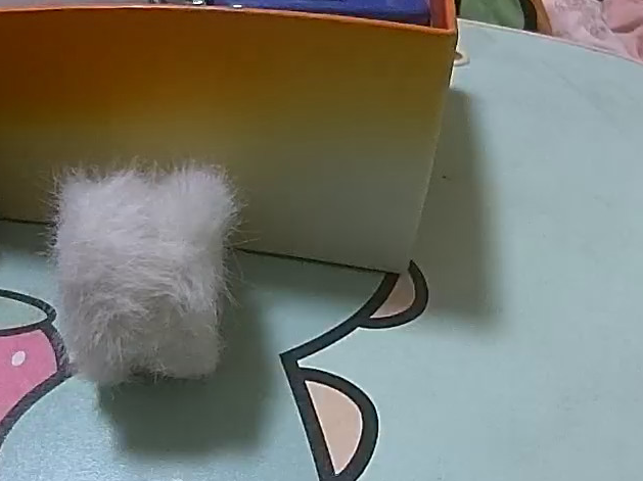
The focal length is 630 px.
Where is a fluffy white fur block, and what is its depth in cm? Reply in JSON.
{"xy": [145, 276], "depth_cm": 11.1}
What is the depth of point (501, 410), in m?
0.139
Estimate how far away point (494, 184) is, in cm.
19.7
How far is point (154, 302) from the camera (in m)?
0.113
